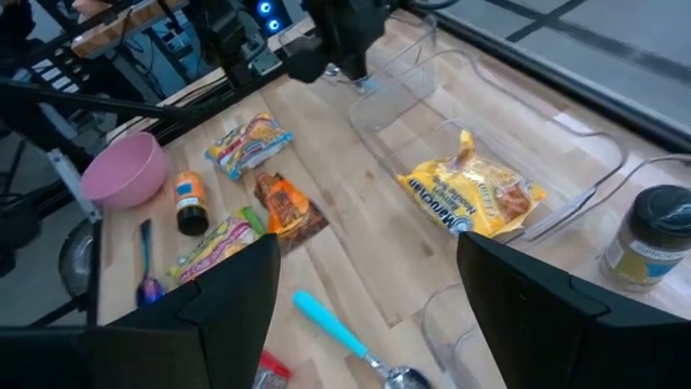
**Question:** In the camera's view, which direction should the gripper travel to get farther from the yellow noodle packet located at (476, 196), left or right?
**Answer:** left

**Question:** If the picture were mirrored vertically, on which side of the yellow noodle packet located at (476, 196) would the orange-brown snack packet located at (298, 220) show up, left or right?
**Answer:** left

